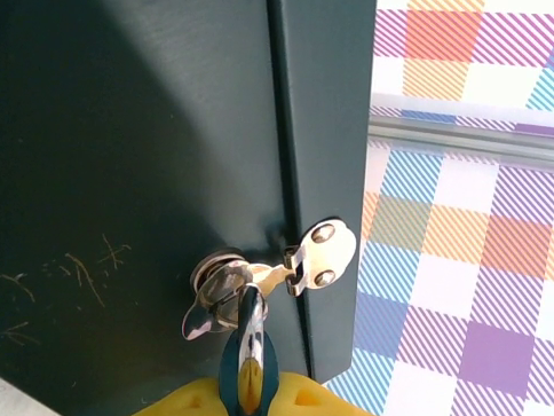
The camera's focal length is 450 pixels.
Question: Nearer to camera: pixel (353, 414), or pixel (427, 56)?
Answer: pixel (353, 414)

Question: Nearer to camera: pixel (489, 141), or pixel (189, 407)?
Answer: pixel (189, 407)

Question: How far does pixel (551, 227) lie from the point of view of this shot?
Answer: 71.2 cm

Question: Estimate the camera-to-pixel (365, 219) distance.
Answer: 78.3 cm

